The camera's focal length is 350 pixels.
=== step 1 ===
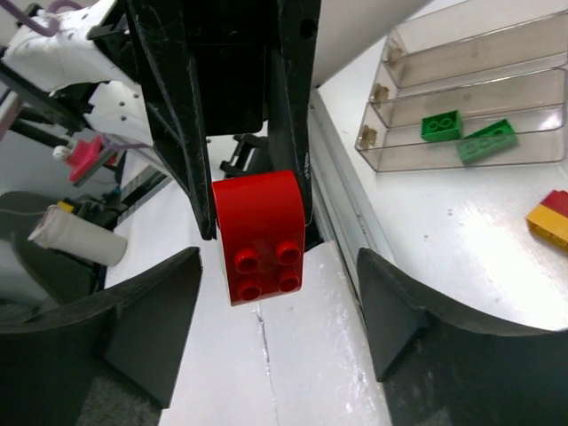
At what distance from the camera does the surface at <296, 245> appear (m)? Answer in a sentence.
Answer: The z-distance from the camera to the surface at <296, 245> is 0.132m.
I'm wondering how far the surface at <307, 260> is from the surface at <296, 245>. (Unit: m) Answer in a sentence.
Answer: Taking depth into account, the surface at <296, 245> and the surface at <307, 260> are 0.379m apart.
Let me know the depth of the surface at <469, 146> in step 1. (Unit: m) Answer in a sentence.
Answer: The surface at <469, 146> in step 1 appears at a camera distance of 0.394m.
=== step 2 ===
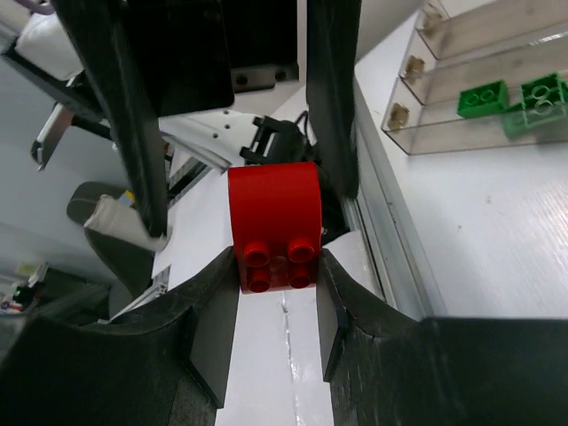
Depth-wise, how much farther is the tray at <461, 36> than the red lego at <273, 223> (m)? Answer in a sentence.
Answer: Compared with the red lego at <273, 223>, the tray at <461, 36> is farther from the lens by 0.361m.
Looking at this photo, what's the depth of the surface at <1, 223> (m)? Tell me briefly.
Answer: The surface at <1, 223> is at a depth of 2.478m.
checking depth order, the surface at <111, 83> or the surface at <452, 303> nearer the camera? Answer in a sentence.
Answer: For the surface at <111, 83> versus the surface at <452, 303>, closer to the camera is the surface at <111, 83>.
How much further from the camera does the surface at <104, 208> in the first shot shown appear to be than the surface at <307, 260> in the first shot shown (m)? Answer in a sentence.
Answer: The front-to-back separation from the surface at <307, 260> in the first shot shown back to the surface at <104, 208> in the first shot shown is 2.072m.
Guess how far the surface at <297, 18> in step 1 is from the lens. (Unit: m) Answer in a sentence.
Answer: The surface at <297, 18> in step 1 has a depth from the camera of 0.143m.
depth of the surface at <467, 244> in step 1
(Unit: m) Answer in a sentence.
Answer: The camera sees the surface at <467, 244> in step 1 at a depth of 0.389m.
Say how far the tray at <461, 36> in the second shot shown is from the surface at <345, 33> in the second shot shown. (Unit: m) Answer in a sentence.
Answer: The tray at <461, 36> in the second shot shown and the surface at <345, 33> in the second shot shown sit about 0.462m from each other.
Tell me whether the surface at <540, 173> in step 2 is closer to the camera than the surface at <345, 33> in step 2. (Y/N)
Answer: N
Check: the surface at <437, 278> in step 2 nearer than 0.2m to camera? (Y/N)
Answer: N
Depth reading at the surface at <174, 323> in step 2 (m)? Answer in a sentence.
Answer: Measured from the camera, the surface at <174, 323> in step 2 is 0.070m away.
